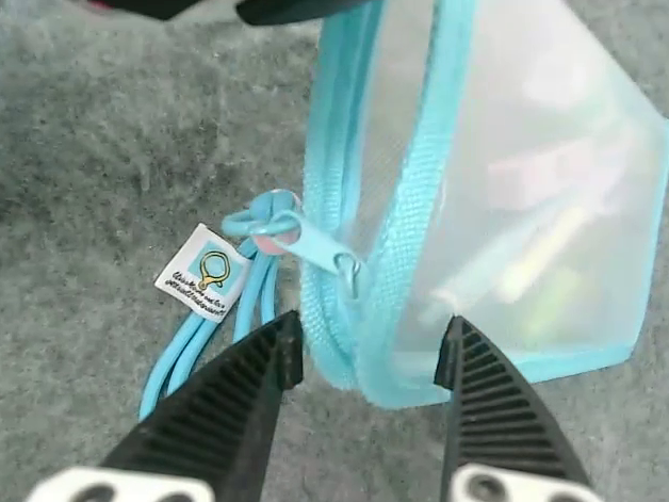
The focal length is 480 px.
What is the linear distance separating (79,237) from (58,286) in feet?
0.063

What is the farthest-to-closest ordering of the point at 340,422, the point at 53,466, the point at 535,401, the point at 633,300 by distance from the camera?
the point at 633,300 → the point at 340,422 → the point at 53,466 → the point at 535,401

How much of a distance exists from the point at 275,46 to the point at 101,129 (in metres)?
0.077

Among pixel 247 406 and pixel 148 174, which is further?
pixel 148 174

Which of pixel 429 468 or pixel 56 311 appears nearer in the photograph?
pixel 56 311

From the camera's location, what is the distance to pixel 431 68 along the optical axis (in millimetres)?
117

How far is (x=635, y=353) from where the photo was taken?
258 millimetres

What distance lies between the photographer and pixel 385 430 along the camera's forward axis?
210 millimetres

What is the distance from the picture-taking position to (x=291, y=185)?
0.203 meters

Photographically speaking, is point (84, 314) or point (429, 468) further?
point (429, 468)

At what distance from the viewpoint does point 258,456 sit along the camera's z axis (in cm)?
9.5

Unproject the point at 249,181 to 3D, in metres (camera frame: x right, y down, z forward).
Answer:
(-0.035, -0.028, 0.198)

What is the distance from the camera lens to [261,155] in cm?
20.0

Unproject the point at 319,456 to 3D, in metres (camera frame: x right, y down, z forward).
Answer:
(-0.006, 0.086, 0.201)

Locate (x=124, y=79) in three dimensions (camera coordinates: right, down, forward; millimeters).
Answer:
(-80, -65, 186)

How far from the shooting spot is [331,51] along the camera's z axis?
0.446 feet

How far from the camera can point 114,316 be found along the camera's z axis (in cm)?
18.1

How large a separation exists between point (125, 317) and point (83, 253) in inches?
1.10

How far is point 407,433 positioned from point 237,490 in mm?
147

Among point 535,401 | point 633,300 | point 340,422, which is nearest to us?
point 535,401

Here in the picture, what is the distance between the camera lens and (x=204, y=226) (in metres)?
0.192

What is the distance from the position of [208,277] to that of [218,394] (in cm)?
9.9
